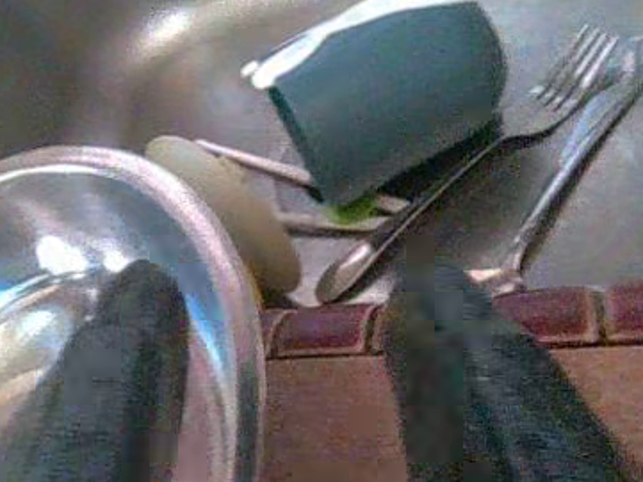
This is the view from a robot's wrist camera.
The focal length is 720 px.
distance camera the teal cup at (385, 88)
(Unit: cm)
29.3
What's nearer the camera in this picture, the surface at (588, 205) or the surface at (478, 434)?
surface at (478, 434)
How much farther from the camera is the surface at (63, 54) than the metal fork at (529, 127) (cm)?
10.3
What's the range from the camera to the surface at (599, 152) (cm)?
31.5
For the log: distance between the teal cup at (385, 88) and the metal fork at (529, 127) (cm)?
7.6
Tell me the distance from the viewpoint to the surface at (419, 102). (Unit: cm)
29.8
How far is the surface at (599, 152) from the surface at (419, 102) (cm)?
8.0
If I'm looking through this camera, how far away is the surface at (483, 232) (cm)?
32.0
